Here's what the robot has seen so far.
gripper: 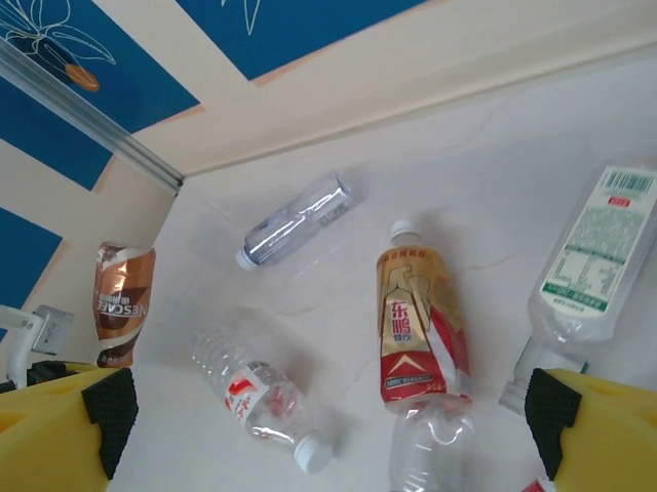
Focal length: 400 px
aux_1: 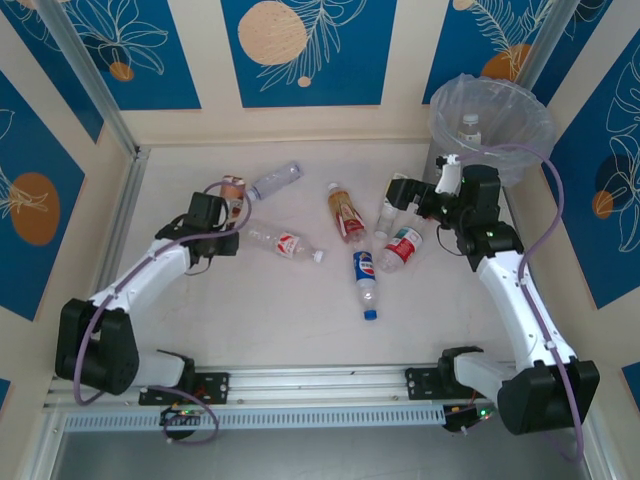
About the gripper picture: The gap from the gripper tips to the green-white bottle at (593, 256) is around 0.26 metres.
